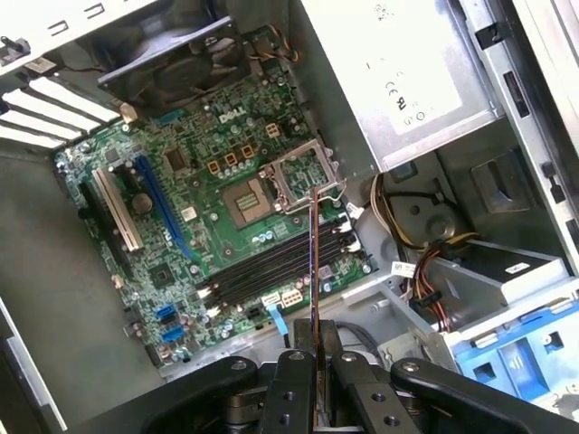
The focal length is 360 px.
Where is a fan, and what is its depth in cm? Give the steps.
Position in the image: (166, 56)
Edges: (100, 86), (233, 24)
Size in pixels = sqrt((233 - 100)^2 + (86 - 24)^2) = 147 px
Physical size: about 8.8 cm
Depth = focal length * physical size / size in pixels = 360 * 8.8 / 147 = 21.6 cm
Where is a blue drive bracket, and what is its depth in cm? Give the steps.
Position in the image: (529, 363)
Edges: (513, 321), (545, 394)
Size in pixels = sqrt((545 - 513)^2 + (394 - 321)^2) = 80 px
Physical size: about 4.5 cm
Depth = focal length * physical size / size in pixels = 360 * 4.5 / 80 = 20.2 cm
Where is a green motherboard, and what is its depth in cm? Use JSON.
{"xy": [175, 193], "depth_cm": 35.6}
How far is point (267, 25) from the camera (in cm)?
28.1
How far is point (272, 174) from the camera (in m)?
0.349
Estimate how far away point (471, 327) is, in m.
0.210
